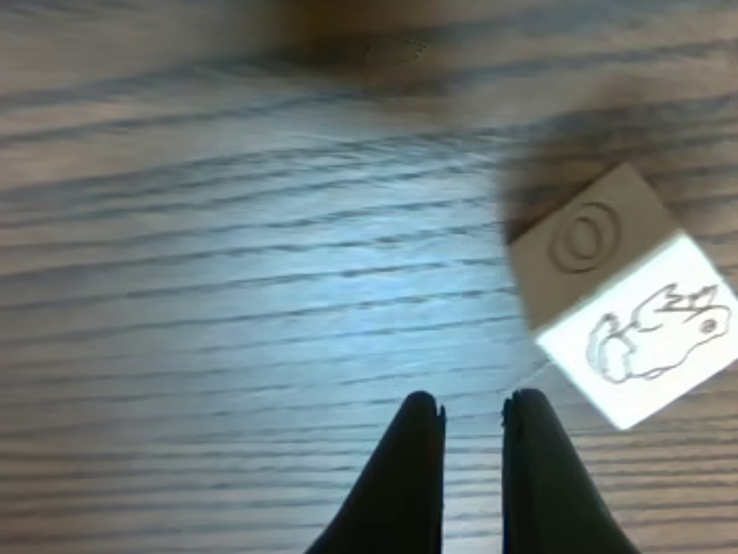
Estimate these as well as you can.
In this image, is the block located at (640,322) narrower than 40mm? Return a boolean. true
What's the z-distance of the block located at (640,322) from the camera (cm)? approx. 11.2cm
